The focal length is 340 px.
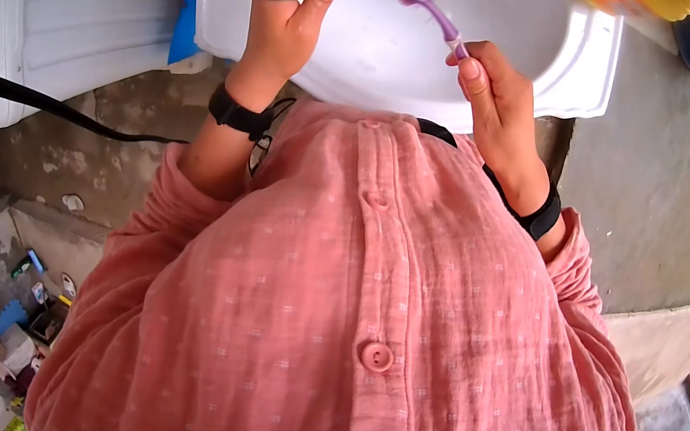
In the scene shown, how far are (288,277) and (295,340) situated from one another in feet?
0.104

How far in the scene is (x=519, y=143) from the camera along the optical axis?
23.6cm

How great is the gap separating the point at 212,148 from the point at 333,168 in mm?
117

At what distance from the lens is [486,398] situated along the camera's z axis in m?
0.140

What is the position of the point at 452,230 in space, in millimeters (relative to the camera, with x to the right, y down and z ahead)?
(65, 10, 197)

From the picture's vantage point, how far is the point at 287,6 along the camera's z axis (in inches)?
7.65

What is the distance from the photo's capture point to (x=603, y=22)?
31.7cm

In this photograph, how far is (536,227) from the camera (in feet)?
0.886

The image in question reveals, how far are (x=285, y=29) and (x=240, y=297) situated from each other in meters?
0.175

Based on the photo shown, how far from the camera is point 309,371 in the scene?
0.483 ft

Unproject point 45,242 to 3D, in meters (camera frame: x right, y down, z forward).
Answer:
(-1.881, 0.244, 1.506)

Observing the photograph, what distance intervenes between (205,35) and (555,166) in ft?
4.226

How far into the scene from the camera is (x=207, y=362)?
136 mm

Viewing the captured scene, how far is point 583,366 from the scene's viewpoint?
0.538 ft

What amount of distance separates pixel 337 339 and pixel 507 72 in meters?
0.211

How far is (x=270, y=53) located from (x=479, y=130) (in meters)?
0.170

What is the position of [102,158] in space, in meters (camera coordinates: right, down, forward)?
(-1.241, -0.258, 1.388)

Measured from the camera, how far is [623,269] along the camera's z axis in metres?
1.338
